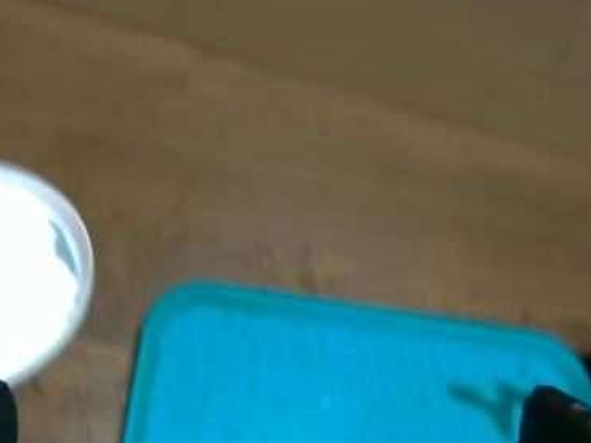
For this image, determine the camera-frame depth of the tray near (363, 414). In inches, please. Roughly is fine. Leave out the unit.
16
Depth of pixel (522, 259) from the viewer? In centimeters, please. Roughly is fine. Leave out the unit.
58
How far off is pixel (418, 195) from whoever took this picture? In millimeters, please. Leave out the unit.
583
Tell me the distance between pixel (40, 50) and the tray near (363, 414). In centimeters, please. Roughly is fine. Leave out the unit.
47
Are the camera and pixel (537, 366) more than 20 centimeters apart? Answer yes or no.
Yes.
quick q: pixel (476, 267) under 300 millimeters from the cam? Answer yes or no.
No.
